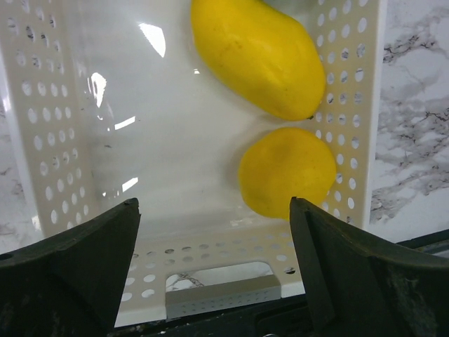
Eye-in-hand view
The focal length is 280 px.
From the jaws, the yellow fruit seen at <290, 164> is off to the right as seen in the photo.
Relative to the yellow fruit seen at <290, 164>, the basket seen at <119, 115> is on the left in the image.
